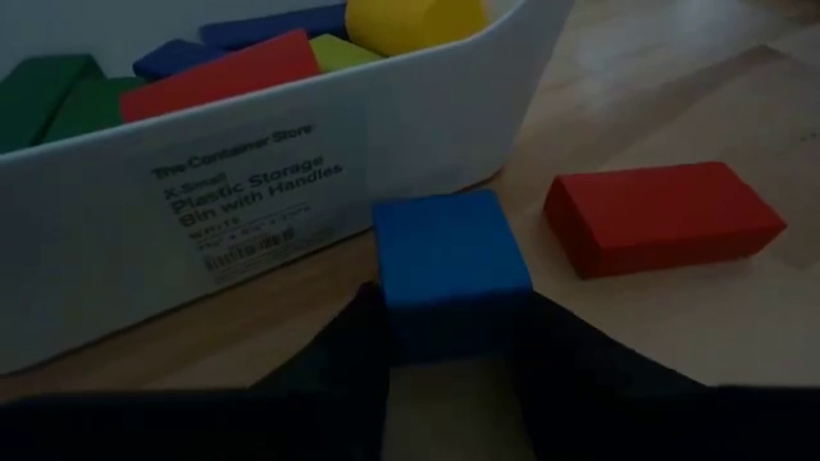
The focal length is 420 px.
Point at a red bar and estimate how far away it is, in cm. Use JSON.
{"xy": [668, 217], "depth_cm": 11.7}
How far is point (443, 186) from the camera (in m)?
0.13
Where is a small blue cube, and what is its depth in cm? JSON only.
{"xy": [451, 261], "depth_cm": 9.1}
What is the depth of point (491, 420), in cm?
9.4
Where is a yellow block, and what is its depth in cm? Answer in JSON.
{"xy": [393, 26], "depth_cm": 14.9}
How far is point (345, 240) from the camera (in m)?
0.13
